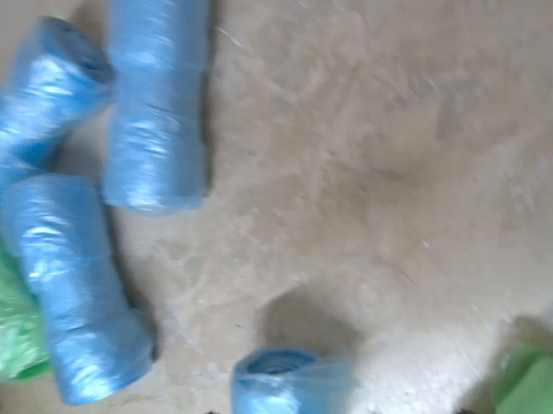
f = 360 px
Q: Which of point (364, 251) and point (29, 257) is at the greater distance from the camera?
A: Point (29, 257).
Q: dist point (29, 257) to point (475, 189)?
A: Around 204 mm.
Q: what is distance of point (320, 47) to the camera
A: Around 162 mm.
